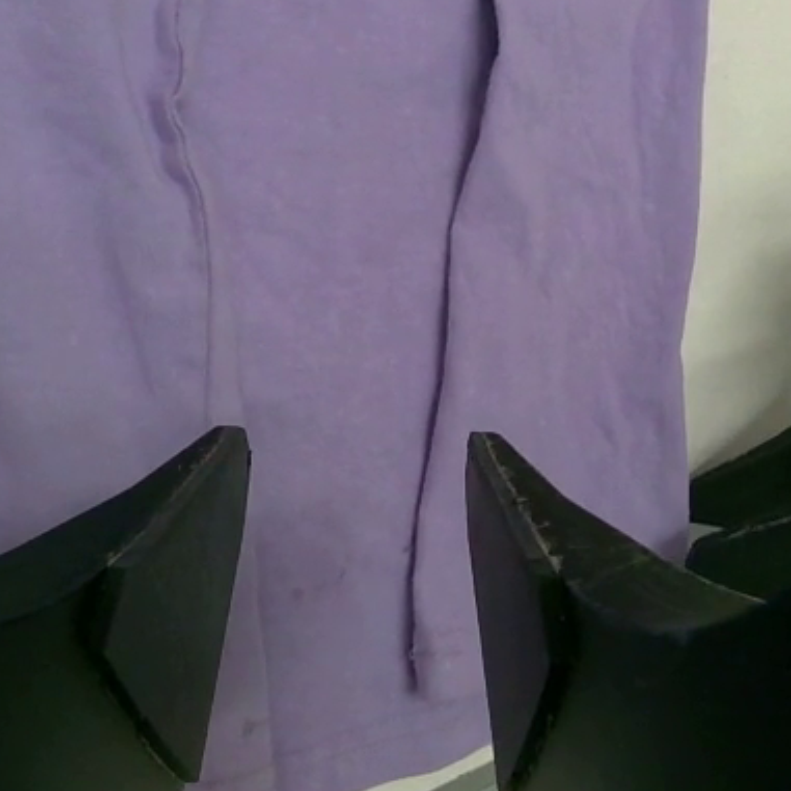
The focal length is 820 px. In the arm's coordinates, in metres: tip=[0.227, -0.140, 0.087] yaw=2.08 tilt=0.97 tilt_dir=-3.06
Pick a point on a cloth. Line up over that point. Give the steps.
Cloth: pixel (295, 162)
Going straight down, the gripper lands at: (214, 410)
Gap right in the image ≈ 0.023 m
Gap up in the image ≈ 0.066 m
Image right, in the arm's axes = (cos(yaw), sin(yaw)) = (cos(2.08), sin(2.08)) = (-0.487, 0.873)
Image up, in the arm's axes = (-sin(yaw), cos(yaw)) = (-0.873, -0.487)
Move = gap right · image right + gap up · image up = 0.023 · (-0.487, 0.873) + 0.066 · (-0.873, -0.487) = (-0.069, -0.012) m
Goal = tip + move = (0.227, -0.140) + (-0.069, -0.012) = (0.158, -0.152) m
Length of the move = √((-0.069)² + (-0.012)²) = 0.070 m
Lined up already (within 0.02 m)? 0.070 ≥ 0.02, so no
